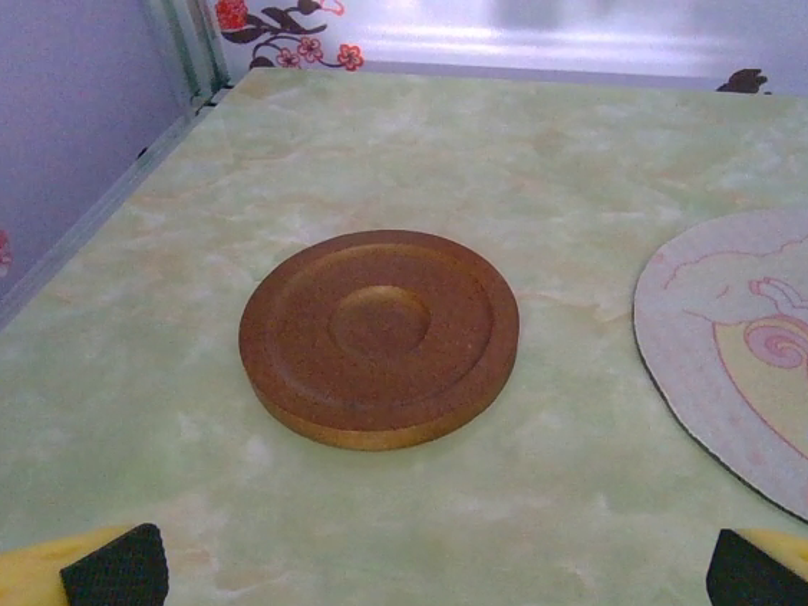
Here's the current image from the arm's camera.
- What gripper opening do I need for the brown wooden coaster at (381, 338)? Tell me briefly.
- Something like 0.106 m.
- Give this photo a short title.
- Round Coaster on a Marbled Table
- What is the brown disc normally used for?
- Resting a cup or mug on
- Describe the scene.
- A round brown wooden coaster lies on a pale green marbled surface, with a rounded pale mat with pink line drawings partly in view at the right. Behind the surface is a whitish panel decorated with red flowers and dark leaves. Dark-tipped yellow gripper fingers show at the bottom corners.
